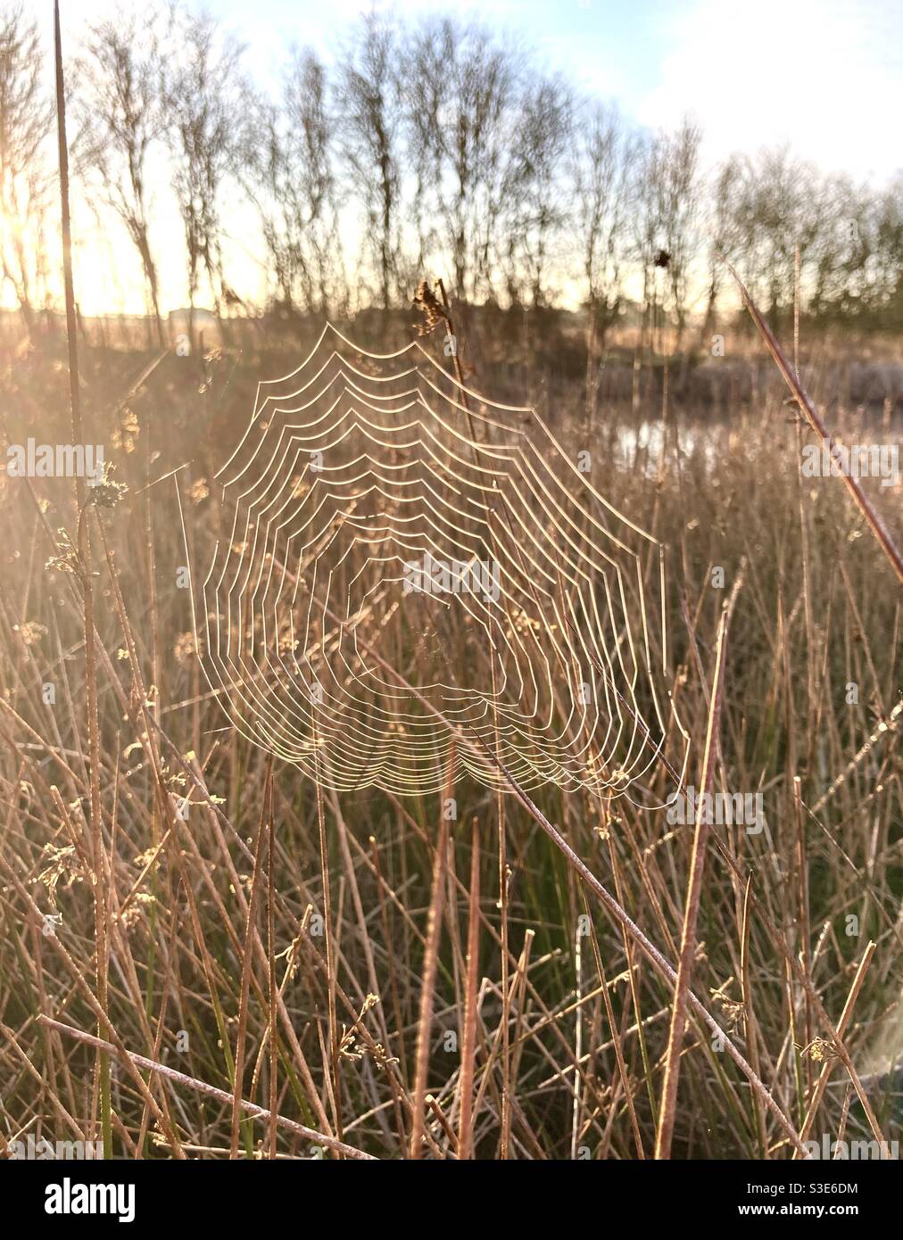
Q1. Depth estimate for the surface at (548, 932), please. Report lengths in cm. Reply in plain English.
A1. About 63 cm.

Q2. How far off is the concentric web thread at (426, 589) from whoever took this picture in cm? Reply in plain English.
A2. 65 cm from the camera.

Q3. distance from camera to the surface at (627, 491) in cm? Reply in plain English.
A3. Somewhere near 84 cm.

